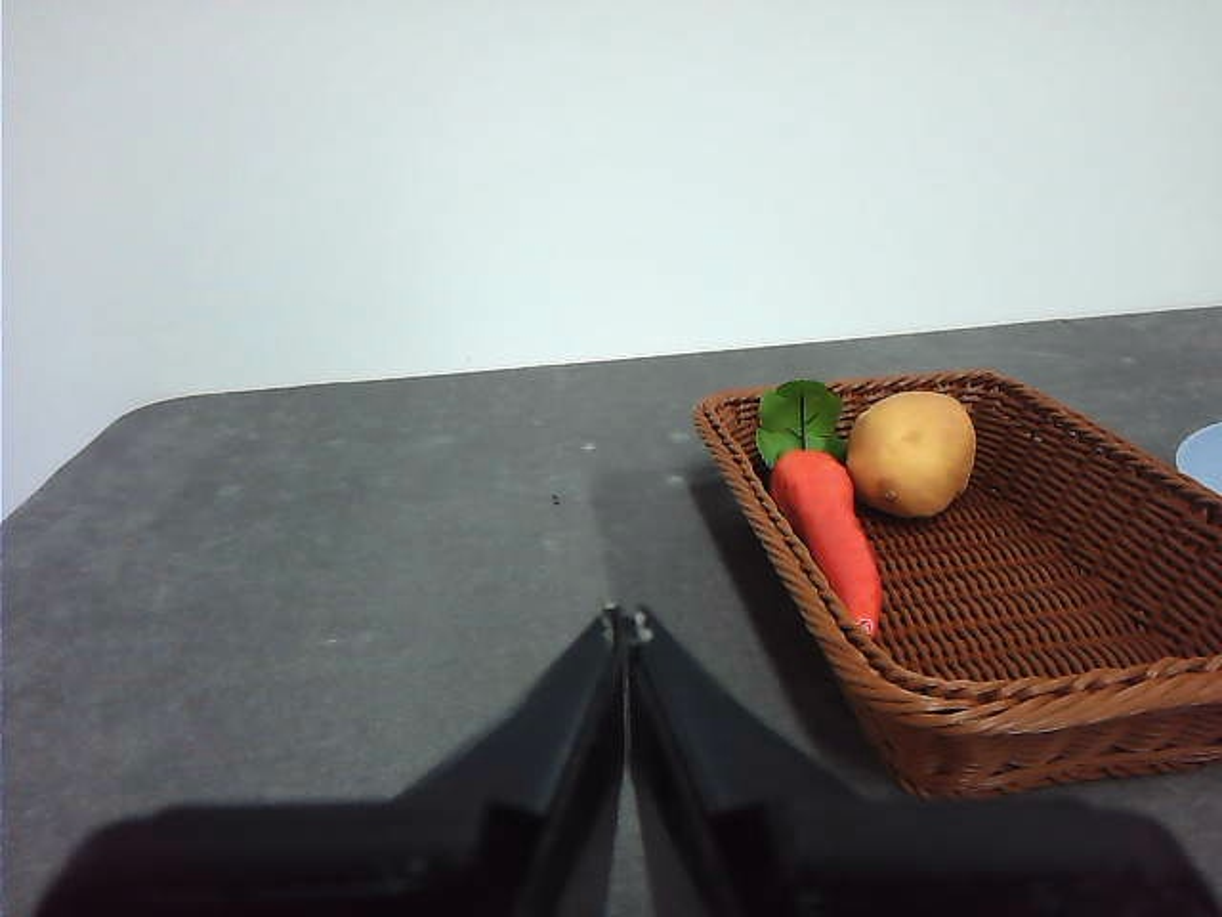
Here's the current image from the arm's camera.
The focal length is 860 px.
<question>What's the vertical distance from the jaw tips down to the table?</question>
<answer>Approximately 15.7 cm.</answer>
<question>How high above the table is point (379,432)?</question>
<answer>Approximately 0.0 cm.</answer>
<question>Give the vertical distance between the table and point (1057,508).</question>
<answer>Approximately 2.6 cm.</answer>
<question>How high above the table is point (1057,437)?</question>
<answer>Approximately 5.3 cm.</answer>
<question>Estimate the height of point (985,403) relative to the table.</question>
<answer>Approximately 5.0 cm.</answer>
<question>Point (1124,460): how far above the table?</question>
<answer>Approximately 5.9 cm.</answer>
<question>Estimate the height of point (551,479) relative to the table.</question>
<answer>Approximately 0.0 cm.</answer>
